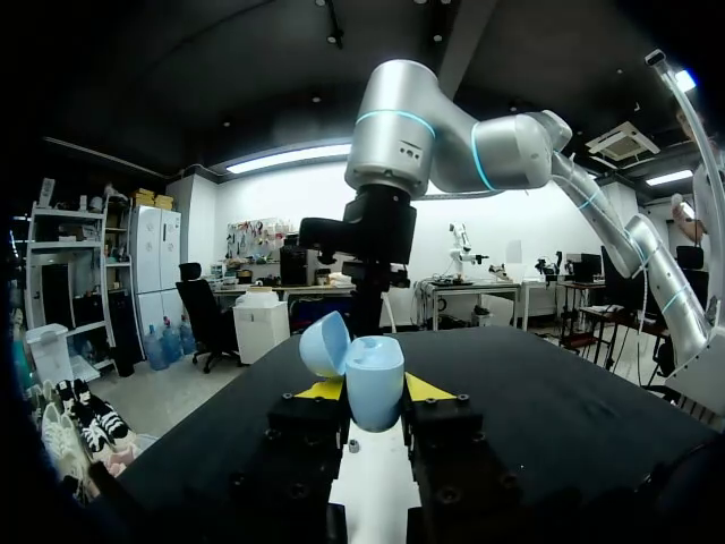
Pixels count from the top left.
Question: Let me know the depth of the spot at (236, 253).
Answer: 123.7 in

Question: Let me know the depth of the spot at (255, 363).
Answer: 17.6 in

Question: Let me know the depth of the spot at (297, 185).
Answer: 122.2 in

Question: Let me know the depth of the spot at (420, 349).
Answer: 21.0 in

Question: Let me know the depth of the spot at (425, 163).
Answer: 8.9 in

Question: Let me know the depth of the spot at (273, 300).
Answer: 82.8 in

